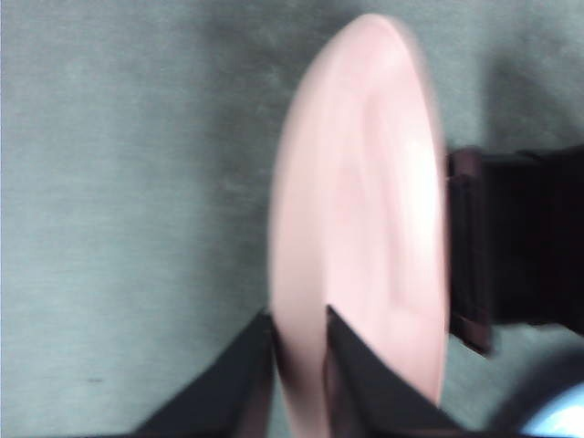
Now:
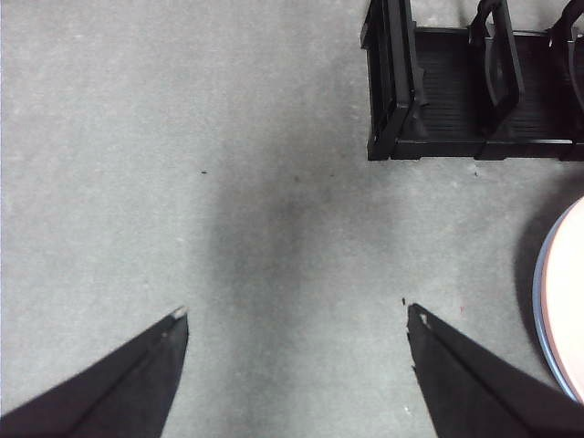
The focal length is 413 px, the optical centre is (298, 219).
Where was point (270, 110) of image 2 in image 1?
[173, 284]
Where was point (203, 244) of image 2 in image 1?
out of view
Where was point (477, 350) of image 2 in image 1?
on the gripper
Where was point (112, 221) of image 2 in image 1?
out of view
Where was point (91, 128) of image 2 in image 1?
out of view
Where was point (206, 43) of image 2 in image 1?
[77, 186]
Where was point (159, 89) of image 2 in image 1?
[16, 266]
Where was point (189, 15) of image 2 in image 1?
[47, 140]
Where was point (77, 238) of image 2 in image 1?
out of view
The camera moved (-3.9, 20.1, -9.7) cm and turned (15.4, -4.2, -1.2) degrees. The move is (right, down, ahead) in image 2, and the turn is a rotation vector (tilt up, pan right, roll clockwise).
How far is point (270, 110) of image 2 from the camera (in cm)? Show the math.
In image 1: (173, 284)
Lens distortion: small
Without the rotation = (173, 284) rotated by (-15.4, 4.2, 1.2) degrees = (194, 401)
Shift in y = 401 - 110 = 291 px
Pixels from centre = 401 - 219 = 182 px
Depth = (focal length * move down - pixels from centre * move ahead) / shift = (413 * 20.1 - 182 * (-9.7)) / 291 = (8301.3 - (-1765.4)) / 291 = 10066.7 / 291 = 34.6 cm
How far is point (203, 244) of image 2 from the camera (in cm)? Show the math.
In image 1: out of view, so can't triangulate
Depth: about 31.2 cm
